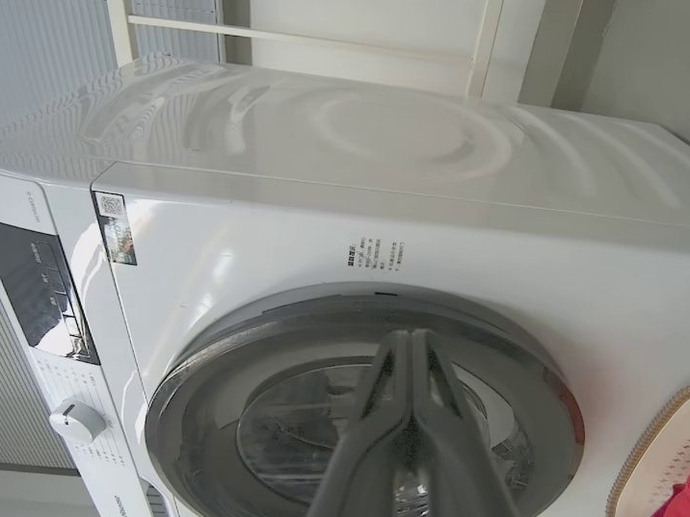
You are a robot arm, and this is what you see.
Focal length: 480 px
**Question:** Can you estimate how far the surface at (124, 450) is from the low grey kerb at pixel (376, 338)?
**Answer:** The camera can't see the low grey kerb from here.

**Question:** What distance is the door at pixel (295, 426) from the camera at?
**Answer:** It's 56.5 centimeters away.

